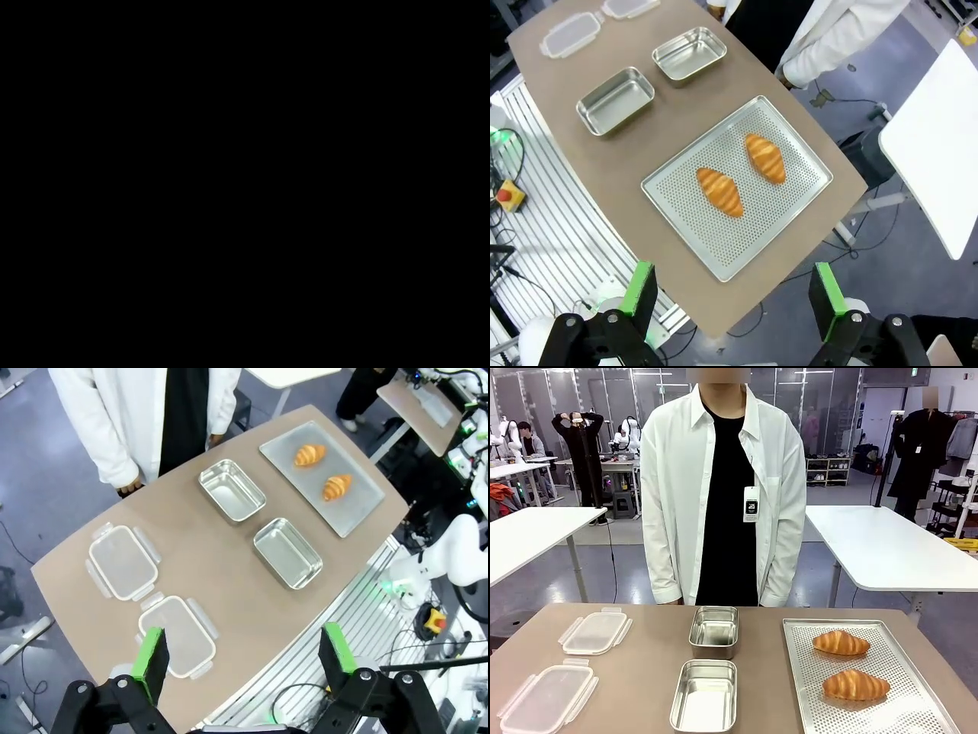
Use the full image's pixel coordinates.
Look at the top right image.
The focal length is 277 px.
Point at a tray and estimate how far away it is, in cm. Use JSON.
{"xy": [795, 198], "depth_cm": 69.9}
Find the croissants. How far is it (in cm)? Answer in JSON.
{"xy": [720, 192], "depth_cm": 62.2}
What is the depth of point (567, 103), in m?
0.64
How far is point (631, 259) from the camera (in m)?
0.73
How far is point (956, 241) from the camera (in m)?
0.79
